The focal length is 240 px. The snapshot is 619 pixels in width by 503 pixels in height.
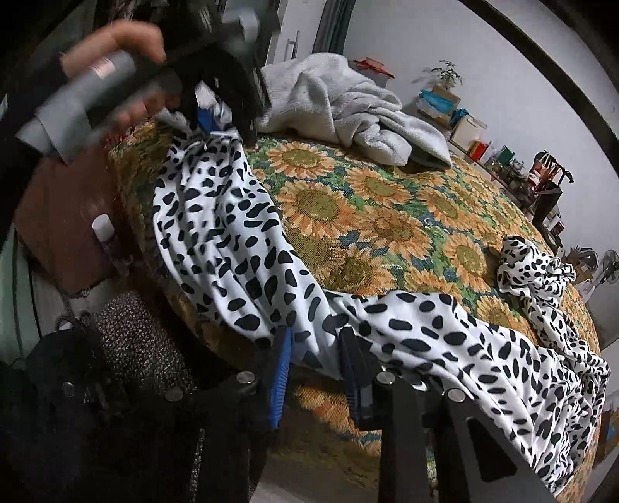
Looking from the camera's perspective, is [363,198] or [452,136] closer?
[363,198]

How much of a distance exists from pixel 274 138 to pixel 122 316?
1.151 feet

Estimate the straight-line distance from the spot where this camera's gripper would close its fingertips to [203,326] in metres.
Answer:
0.089

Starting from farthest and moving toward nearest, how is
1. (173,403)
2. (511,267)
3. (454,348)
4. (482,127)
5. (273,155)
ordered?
(482,127) → (273,155) → (511,267) → (454,348) → (173,403)

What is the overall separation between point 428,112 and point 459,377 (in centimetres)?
219.9

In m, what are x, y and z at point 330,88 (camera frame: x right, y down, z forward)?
(0.028, -0.247, 0.256)

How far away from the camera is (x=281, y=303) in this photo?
132 millimetres

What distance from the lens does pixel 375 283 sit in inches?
7.26

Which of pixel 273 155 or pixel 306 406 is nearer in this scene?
pixel 306 406

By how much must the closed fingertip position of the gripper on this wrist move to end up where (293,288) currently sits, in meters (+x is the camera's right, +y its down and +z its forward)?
(-0.011, -0.025, 0.002)

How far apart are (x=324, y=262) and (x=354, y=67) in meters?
2.821

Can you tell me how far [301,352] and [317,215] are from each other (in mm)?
137

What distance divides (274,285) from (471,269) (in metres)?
0.208

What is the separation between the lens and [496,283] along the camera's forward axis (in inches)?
8.35

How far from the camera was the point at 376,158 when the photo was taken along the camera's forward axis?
0.996 ft

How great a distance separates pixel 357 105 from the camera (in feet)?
0.868

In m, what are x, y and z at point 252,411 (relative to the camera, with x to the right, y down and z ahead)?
(-0.020, 0.048, 0.068)

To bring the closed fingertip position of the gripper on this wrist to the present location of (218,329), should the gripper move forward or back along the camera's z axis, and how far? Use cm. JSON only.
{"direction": "forward", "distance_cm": 3.0}

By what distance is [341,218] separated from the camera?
22.4 centimetres

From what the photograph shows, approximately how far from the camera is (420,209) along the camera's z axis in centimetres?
25.6

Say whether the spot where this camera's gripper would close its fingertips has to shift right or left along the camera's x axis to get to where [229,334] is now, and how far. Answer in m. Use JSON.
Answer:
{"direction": "left", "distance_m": 0.058}

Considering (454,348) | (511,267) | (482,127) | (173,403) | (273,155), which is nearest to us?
(173,403)

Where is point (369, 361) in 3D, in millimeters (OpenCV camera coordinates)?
(25, 40, 95)

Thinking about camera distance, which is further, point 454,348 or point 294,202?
point 294,202

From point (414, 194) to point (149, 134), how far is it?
0.410 meters

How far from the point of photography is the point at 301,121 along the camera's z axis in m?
0.280

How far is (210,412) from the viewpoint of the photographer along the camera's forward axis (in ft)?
0.205
